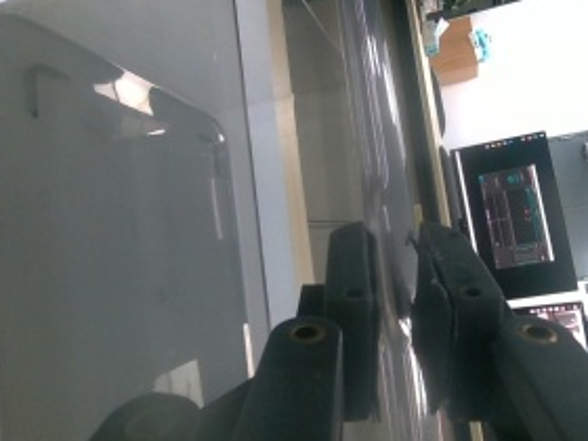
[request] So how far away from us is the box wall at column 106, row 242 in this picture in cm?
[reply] 20.7 cm
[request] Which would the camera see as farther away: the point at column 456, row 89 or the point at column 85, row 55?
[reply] the point at column 456, row 89
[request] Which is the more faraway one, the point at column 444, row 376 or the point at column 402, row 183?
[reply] the point at column 402, row 183
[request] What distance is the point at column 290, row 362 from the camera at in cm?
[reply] 6.3 cm
